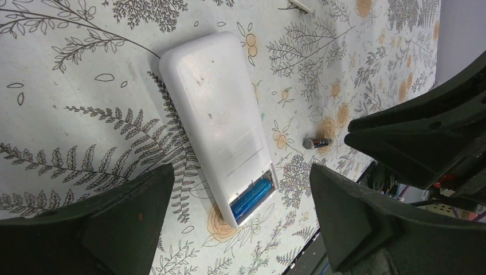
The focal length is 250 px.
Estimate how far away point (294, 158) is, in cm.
24.3
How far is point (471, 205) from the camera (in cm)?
32.8
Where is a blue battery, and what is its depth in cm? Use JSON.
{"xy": [255, 194], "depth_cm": 19.4}
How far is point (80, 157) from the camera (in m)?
0.120
